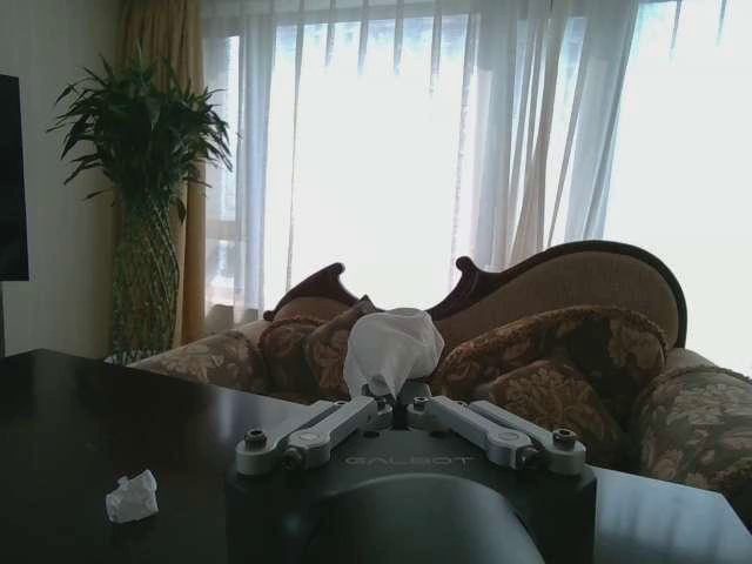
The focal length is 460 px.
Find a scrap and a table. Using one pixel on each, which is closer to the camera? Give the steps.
Scrap: pixel (132, 497), depth ≈ 44.9 cm
Table: pixel (71, 434), depth ≈ 60.9 cm
Compare the depths: 44.9 < 60.9
Closer to the camera: scrap
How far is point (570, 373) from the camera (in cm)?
142.0
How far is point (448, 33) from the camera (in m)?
2.329
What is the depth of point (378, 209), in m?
2.554
